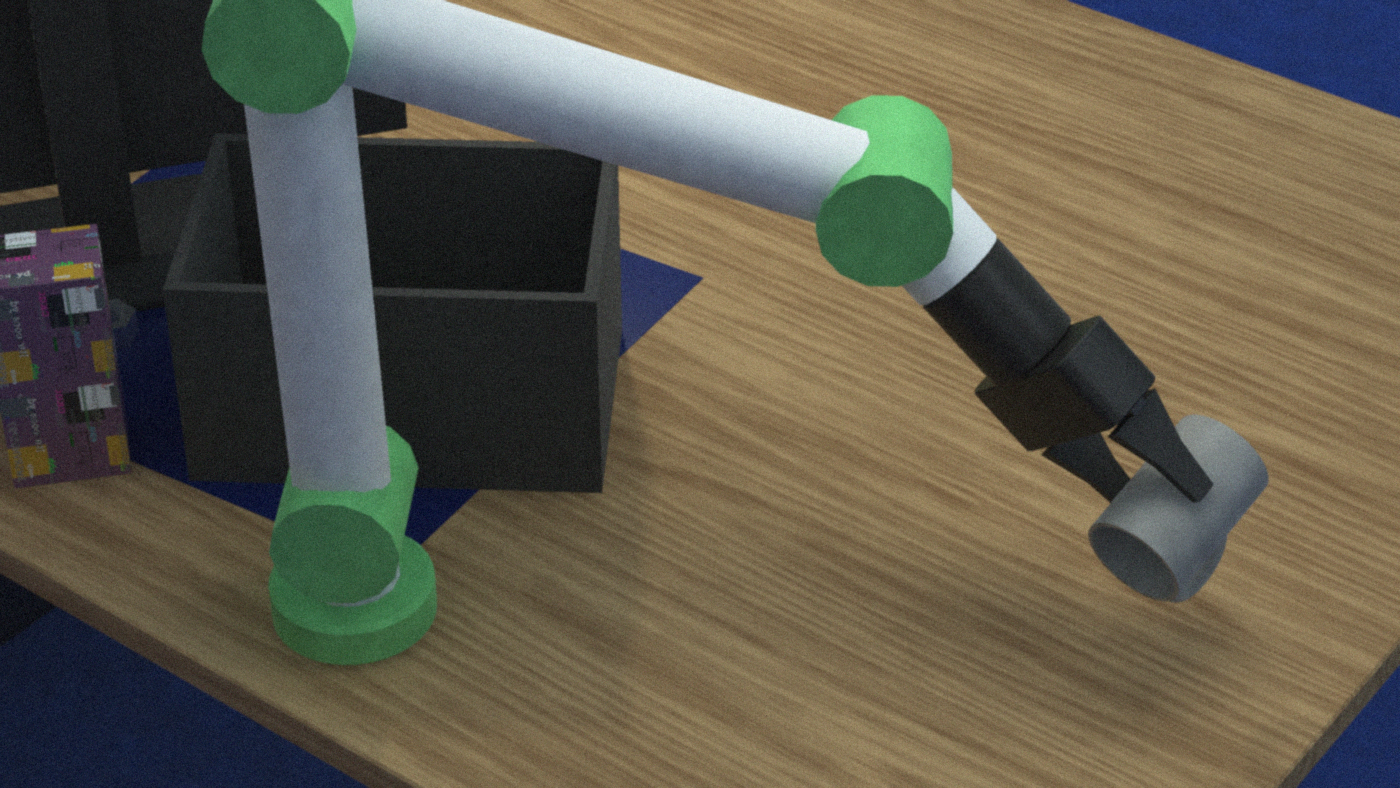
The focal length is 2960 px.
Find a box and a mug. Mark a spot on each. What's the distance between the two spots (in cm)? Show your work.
Box: pixel (59, 360), depth ≈ 208.1 cm
Mug: pixel (1174, 527), depth ≈ 188.6 cm
Offset in the image plane ≈ 76.0 cm
Depth offset = 208.1 - 188.6 = 19.5 cm
Distance = √(offset in the image plane² + depth offset²) = √(76.0² + 19.5²) = 78.5 cm
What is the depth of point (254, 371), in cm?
208.3
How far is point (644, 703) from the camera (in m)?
1.962
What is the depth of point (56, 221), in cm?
239.5
